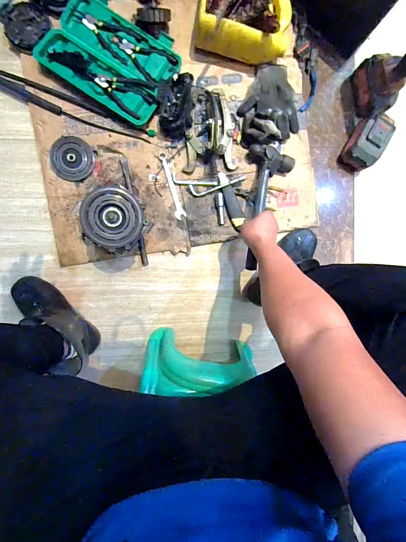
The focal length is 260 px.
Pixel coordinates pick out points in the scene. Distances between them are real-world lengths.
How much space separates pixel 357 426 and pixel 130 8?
960mm

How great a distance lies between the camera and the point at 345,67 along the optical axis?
2.498ft

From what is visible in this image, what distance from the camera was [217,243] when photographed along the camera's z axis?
27.73 inches

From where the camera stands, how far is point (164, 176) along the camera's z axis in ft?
2.237

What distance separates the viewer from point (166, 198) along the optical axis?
684mm

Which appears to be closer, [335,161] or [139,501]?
[139,501]

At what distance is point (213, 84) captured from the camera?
691mm

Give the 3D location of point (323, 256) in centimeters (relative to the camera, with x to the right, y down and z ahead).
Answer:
(34.1, -4.2, 73.9)

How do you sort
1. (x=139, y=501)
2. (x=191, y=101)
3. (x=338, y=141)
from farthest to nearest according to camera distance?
1. (x=338, y=141)
2. (x=191, y=101)
3. (x=139, y=501)

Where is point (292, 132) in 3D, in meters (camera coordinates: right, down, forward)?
(0.240, -0.371, 0.701)

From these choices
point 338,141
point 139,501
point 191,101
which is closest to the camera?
point 139,501

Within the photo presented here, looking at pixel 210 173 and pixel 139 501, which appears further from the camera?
pixel 210 173

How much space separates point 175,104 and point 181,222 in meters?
0.274

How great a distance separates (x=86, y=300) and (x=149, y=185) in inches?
13.33

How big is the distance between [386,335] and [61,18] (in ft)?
3.287

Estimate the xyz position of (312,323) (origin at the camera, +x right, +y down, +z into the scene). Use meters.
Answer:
(0.142, 0.068, 0.338)

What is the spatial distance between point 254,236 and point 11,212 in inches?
24.22

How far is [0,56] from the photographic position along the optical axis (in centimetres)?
66.6

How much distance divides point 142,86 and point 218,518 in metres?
0.821

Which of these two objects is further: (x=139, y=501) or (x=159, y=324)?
(x=159, y=324)

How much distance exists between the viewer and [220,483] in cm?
29.5

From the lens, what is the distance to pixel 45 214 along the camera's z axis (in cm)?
68.9

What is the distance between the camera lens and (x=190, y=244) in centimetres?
69.4
